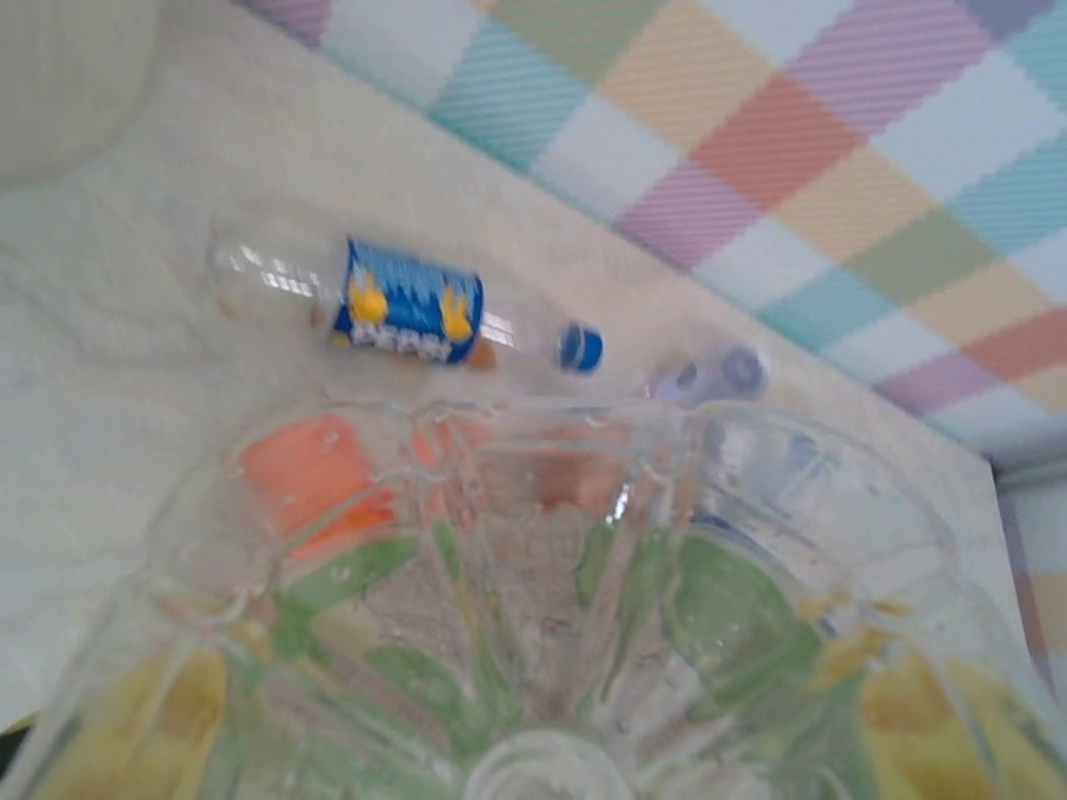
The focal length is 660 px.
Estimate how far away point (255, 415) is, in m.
0.333
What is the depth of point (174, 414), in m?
0.313
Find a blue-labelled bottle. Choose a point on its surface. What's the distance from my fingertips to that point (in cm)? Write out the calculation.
Where the fingertips would meet: pixel (529, 649), depth ≈ 9.3 cm
Blue-labelled bottle: pixel (284, 274), depth ≈ 31.7 cm
Ahead = object depth − fingertip depth = 31.7 − 9.3 = 22.4 cm
Right of the fingertips ≈ -11.7 cm
Down from the fingertips ≈ -9.7 cm
Straight-line distance = √(ahead² + right² + down²) = √(22.4² + (-11.7)² + (-9.7)²) = 27.1 cm
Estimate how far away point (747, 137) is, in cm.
46.8
